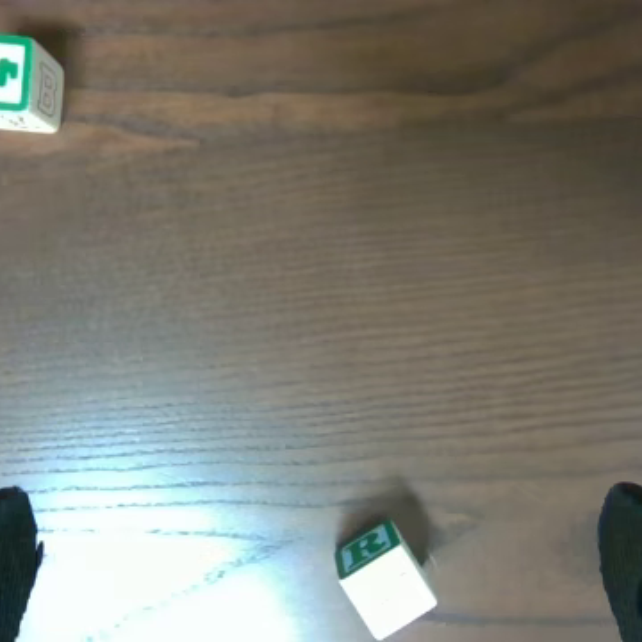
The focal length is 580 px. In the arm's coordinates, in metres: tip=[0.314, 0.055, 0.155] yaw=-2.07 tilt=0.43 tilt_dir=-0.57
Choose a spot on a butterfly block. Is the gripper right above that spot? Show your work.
Butterfly block: pixel (6, 72)
Spot straight below the gripper: (298, 394)
Gap right in the picture ≈ -0.112 m
Gap up in the picture ≈ 0.129 m
Picture right, in the arm's axes = (cos(yaw), sin(yaw)) = (cos(-2.07), sin(-2.07)) = (-0.479, -0.878)
Picture up, in the arm's axes = (-sin(yaw), cos(yaw)) = (0.878, -0.479)
Move = gap right * picture right + gap up * picture up = -0.112 * (-0.479, -0.878) + 0.129 * (0.878, -0.479) = (0.167, 0.037) m
New position = tip + move = (0.314, 0.055) + (0.167, 0.037) = (0.481, 0.092) m
Distance to move = sqrt(0.167^2 + 0.037^2) = 0.171 m
Lined up (within 0.02 m)? 0.171 >= 0.02, so no
